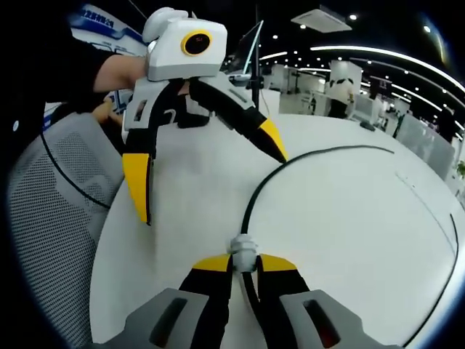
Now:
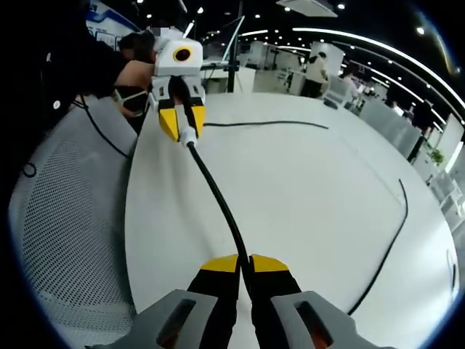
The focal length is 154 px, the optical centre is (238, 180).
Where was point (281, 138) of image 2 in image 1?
[334, 180]
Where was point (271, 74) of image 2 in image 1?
[295, 98]
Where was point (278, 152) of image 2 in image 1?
[335, 208]
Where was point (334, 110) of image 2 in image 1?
[371, 131]
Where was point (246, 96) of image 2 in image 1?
[273, 117]
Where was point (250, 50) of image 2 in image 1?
[271, 73]
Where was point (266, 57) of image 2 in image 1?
[288, 80]
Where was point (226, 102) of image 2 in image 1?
hidden
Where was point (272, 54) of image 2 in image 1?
[294, 78]
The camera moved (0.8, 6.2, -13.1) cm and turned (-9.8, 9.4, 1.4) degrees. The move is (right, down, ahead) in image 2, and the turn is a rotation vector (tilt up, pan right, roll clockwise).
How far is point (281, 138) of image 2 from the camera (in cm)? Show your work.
Match in image 1: (334, 180)
Lens distortion: too large to triangulate
Depth ≈ 35.6 cm
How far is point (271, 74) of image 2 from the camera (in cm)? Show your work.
Match in image 1: (295, 98)
Lens distortion: too large to triangulate
Depth ≈ 432.5 cm
